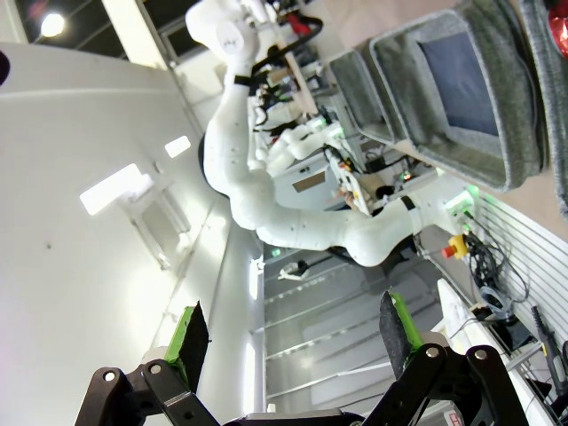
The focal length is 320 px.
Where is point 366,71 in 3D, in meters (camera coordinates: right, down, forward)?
(0.168, -0.293, 0.568)

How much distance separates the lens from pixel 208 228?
13.139 feet

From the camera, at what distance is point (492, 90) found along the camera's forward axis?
0.259 metres

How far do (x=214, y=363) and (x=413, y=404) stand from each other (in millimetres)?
2932

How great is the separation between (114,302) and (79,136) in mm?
1377

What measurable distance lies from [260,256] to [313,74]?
3.358 metres

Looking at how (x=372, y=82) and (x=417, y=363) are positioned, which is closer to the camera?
(x=417, y=363)

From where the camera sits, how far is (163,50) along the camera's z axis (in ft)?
15.969

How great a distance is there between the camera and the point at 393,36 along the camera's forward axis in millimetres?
448

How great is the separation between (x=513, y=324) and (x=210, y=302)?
2746 millimetres

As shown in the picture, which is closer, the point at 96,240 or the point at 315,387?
the point at 96,240

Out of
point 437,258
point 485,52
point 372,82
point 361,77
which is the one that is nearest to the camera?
point 485,52

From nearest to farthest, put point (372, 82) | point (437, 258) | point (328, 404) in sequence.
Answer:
point (372, 82) < point (328, 404) < point (437, 258)

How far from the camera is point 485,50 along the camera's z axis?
0.245 metres

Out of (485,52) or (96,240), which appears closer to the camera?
(485,52)

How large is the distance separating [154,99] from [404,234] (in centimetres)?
431.1

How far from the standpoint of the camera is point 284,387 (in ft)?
10.281

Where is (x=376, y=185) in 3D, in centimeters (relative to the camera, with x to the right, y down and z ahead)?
(84.0, -32.9, 273.6)

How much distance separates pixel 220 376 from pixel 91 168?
2090 millimetres

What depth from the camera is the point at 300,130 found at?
239.8 cm

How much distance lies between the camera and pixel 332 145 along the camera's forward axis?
2394 millimetres

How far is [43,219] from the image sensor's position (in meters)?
1.598

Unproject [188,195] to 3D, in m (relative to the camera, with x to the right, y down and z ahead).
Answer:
(-1.145, -0.339, 3.947)
